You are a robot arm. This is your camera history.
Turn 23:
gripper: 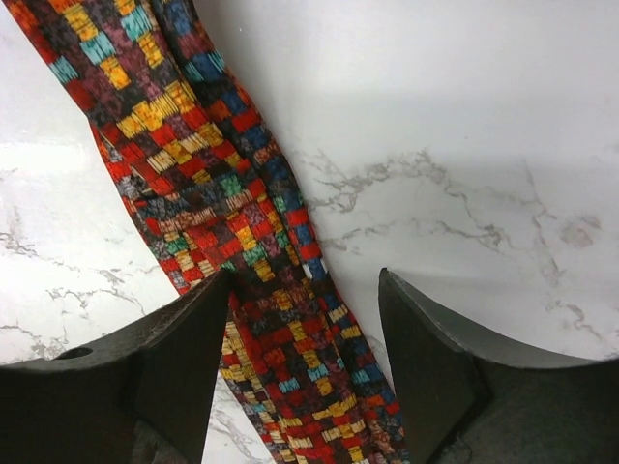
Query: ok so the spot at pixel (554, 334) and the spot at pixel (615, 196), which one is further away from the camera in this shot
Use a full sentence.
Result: From the camera's viewpoint, the farther of the spot at pixel (554, 334) and the spot at pixel (615, 196) is the spot at pixel (554, 334).
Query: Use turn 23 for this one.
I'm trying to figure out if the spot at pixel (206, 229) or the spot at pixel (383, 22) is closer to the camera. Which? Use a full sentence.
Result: In the depth comparison of the spot at pixel (206, 229) and the spot at pixel (383, 22), the closer one is the spot at pixel (383, 22).
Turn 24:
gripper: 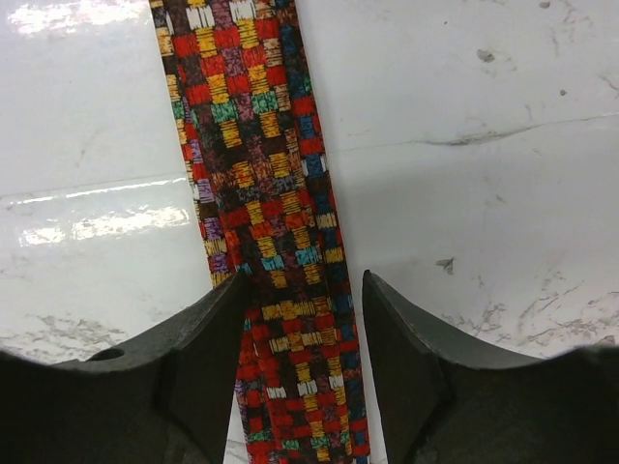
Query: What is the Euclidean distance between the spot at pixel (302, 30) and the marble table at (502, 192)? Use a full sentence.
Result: The spot at pixel (302, 30) and the marble table at (502, 192) sit about 104mm from each other.
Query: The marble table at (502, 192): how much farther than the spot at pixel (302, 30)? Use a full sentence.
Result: Relative to the camera, the marble table at (502, 192) is deeper than the spot at pixel (302, 30) by 27mm.
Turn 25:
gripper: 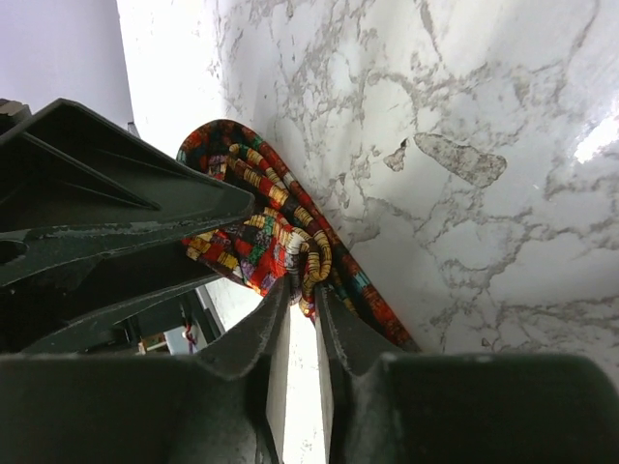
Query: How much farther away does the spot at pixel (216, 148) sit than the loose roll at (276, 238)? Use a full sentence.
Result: The depth of the spot at pixel (216, 148) minus the depth of the loose roll at (276, 238) comes out to 25mm.
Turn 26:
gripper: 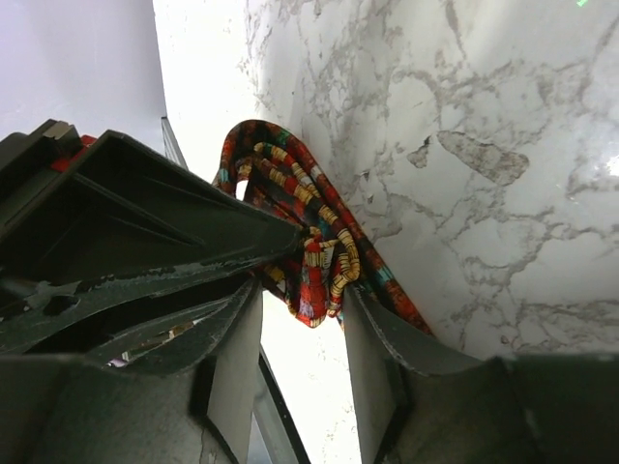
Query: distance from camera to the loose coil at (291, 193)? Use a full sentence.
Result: The loose coil at (291, 193) is at a depth of 165mm.
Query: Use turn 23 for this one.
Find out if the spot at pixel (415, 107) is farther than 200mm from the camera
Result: no
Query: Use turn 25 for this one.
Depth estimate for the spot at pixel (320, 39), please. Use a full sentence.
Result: From where the picture was taken, the spot at pixel (320, 39) is about 127mm away.
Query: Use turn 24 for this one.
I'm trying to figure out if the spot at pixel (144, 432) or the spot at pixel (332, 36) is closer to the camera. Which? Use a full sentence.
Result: Of the spot at pixel (144, 432) and the spot at pixel (332, 36), the one in front from the camera's view is the spot at pixel (144, 432).
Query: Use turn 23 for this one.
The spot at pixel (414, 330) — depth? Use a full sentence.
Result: Looking through the camera, the spot at pixel (414, 330) is about 103mm away.
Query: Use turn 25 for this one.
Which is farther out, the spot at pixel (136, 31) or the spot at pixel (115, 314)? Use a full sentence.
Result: Comparing the spot at pixel (115, 314) and the spot at pixel (136, 31), the more distant object is the spot at pixel (136, 31).
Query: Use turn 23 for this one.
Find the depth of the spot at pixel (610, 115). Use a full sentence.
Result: The distance between the camera and the spot at pixel (610, 115) comes out to 121mm.
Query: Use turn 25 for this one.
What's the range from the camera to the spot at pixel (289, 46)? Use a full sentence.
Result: The camera depth at the spot at pixel (289, 46) is 144mm.
